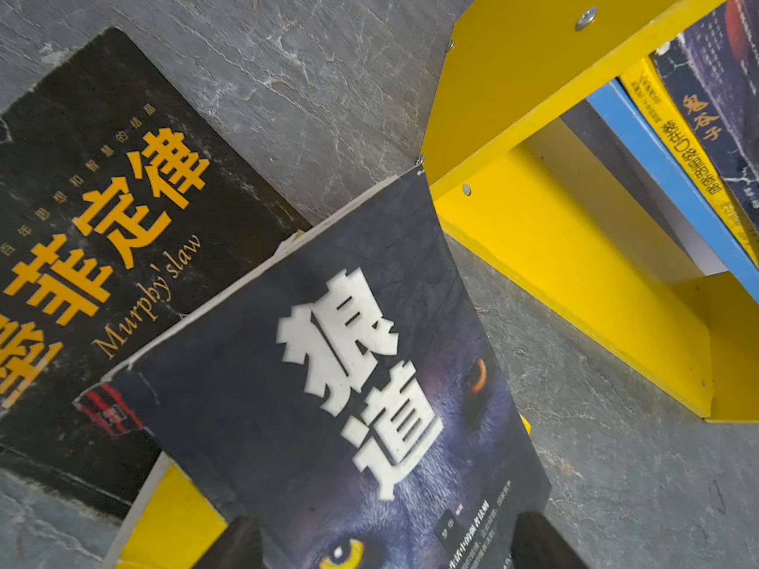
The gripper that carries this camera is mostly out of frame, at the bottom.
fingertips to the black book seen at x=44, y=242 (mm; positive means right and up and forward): -123, 45, 81
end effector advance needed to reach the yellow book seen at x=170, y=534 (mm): 29
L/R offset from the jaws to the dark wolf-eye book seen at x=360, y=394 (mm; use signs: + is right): -7
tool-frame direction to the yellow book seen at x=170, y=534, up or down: down
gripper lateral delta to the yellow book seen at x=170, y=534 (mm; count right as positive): -72
